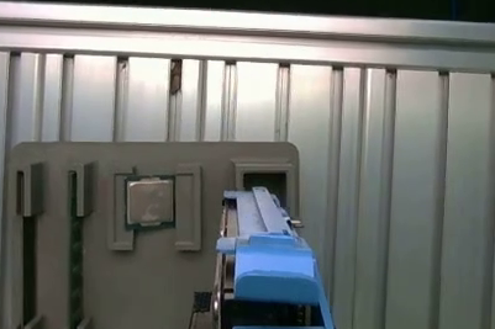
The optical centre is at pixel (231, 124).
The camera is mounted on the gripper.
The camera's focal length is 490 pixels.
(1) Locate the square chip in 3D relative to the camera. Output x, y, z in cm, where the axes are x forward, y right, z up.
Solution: (34.4, -5.8, -5.5)
